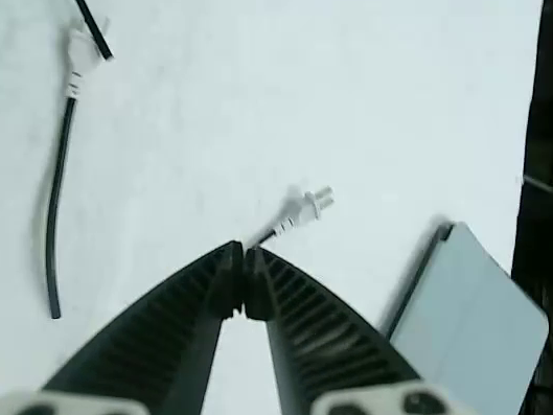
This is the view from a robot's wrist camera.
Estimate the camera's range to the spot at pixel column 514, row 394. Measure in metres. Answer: 0.474 metres
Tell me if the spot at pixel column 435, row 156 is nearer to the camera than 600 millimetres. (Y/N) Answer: Y
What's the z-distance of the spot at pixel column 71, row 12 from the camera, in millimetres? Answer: 276 millimetres
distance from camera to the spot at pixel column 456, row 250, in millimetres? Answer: 441 millimetres
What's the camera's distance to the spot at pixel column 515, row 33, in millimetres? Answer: 514 millimetres
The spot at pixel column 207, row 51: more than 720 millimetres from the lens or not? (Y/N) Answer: N
